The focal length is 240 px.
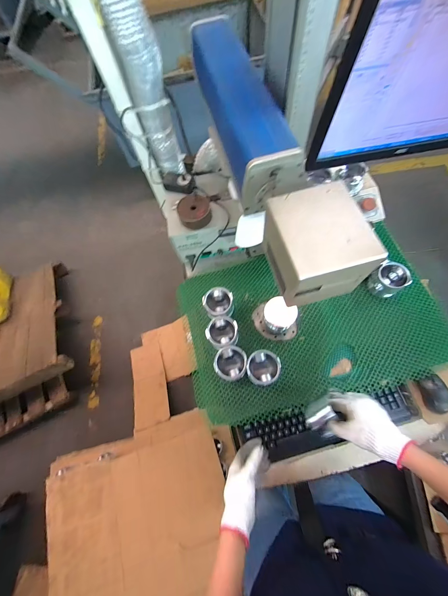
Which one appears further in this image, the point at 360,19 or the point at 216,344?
the point at 216,344

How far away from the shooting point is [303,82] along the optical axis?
37.4cm

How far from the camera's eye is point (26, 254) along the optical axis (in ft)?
6.27

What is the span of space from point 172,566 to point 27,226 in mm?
2416

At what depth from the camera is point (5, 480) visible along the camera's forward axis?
3.962 feet

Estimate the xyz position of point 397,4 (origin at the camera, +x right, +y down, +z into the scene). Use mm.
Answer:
(226, -384, 308)

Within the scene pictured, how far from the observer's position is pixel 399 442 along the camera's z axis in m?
0.39

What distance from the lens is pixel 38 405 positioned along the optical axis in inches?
51.04

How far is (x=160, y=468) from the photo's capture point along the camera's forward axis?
1.05m

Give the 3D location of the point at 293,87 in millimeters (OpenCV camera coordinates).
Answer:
(110, -334, 374)

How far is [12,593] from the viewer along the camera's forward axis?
3.465 feet

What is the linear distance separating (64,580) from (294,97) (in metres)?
1.69

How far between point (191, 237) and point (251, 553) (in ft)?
2.36

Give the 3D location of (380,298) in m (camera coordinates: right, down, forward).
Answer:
(0.442, 0.001, 0.669)

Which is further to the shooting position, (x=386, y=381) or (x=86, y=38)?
(x=386, y=381)

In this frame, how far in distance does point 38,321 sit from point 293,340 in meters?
1.41

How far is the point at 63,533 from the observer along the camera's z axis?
0.96 metres

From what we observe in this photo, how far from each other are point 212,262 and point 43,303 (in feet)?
3.96

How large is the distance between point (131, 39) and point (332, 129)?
0.42 m

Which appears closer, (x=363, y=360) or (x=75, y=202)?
(x=363, y=360)

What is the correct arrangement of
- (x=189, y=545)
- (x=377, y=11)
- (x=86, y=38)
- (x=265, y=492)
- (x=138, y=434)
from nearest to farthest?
(x=377, y=11) < (x=86, y=38) < (x=265, y=492) < (x=189, y=545) < (x=138, y=434)

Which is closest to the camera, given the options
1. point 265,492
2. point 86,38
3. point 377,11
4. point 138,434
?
point 377,11

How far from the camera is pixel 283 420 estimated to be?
2.091 feet
